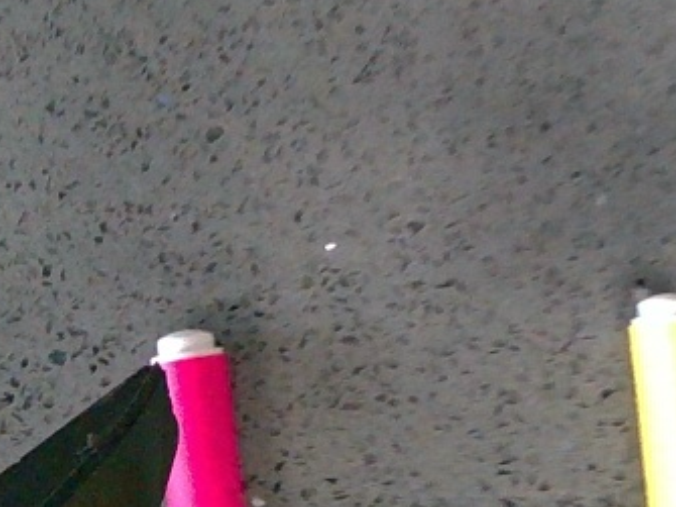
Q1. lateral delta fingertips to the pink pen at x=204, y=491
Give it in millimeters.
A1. Left: 50 mm

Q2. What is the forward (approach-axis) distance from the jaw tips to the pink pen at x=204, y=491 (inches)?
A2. Around 1.2 in

